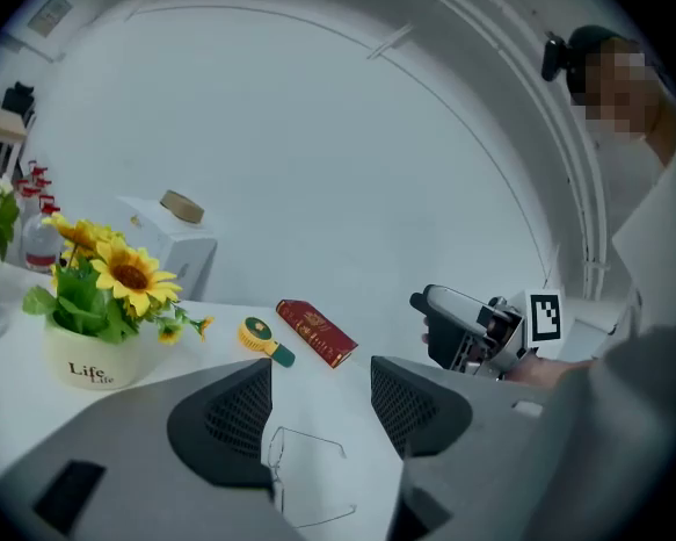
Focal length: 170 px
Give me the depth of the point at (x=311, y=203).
Relative to the camera, the point at (x=311, y=203) sits at a depth of 27.5 inches.
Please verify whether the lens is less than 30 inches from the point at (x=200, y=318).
yes
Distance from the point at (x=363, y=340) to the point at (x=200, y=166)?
The point at (x=200, y=166) and the point at (x=363, y=340) sit about 44.2 inches from each other.
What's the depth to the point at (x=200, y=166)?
The depth at the point at (x=200, y=166) is 22.2 inches.
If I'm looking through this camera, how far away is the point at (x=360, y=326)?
The distance between the lens and the point at (x=360, y=326) is 32.7 inches.
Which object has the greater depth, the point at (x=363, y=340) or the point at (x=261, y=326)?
In this photo, of the point at (x=363, y=340) and the point at (x=261, y=326), the more distant one is the point at (x=363, y=340).
